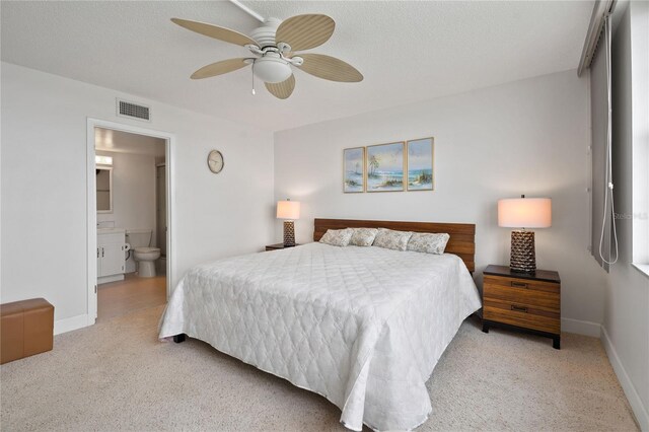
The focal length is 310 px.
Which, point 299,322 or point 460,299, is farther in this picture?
point 460,299

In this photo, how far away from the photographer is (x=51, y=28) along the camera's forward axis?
2201mm

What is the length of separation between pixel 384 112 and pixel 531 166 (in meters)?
1.78

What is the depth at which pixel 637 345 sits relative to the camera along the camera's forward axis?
5.90 feet

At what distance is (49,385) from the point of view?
2088 millimetres

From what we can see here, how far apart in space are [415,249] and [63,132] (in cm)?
368

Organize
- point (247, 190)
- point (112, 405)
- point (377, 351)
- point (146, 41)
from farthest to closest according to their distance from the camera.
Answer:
point (247, 190) > point (146, 41) > point (112, 405) > point (377, 351)

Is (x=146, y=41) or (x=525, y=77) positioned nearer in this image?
(x=146, y=41)

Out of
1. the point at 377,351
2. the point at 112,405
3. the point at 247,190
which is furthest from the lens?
the point at 247,190

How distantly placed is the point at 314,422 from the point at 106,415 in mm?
1183

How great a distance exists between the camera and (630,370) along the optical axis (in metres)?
1.91

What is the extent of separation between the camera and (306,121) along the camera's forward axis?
459 centimetres

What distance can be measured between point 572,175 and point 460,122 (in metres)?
1.17

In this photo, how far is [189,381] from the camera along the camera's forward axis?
6.98 feet

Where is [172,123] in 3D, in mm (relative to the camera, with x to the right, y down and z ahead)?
(-1867, -1143, 3875)

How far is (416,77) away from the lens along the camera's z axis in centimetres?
302

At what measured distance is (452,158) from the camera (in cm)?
354

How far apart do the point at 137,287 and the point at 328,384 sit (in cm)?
403

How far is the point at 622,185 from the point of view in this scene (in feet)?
6.79

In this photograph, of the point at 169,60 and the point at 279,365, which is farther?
the point at 169,60

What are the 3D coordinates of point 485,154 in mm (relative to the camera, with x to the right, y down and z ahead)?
(1709, -652, 3346)

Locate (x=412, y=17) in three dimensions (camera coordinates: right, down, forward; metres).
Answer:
(0.57, -1.30, 2.06)

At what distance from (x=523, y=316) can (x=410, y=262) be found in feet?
3.52
